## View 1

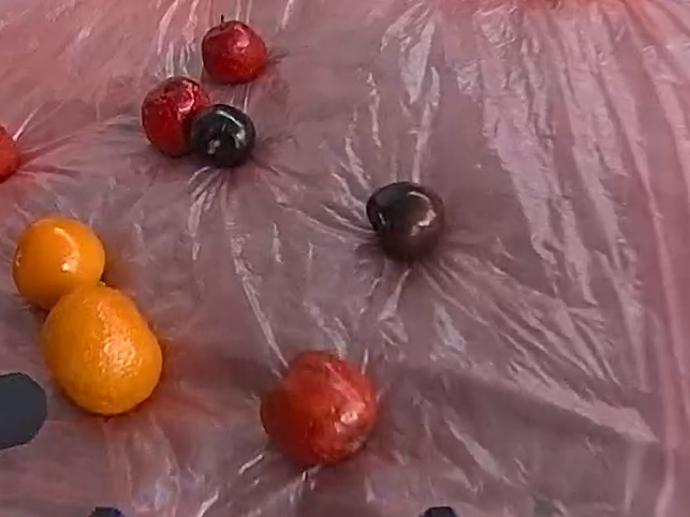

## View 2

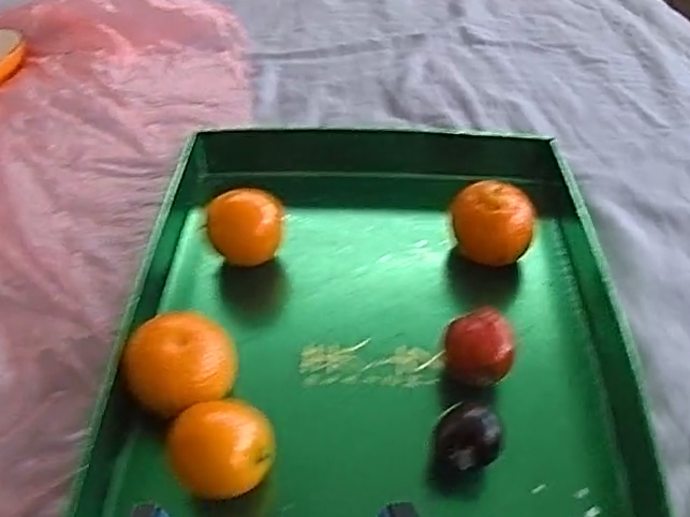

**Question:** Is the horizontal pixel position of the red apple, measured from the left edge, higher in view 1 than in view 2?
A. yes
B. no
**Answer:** B.

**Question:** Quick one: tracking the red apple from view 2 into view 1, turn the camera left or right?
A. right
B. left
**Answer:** B.

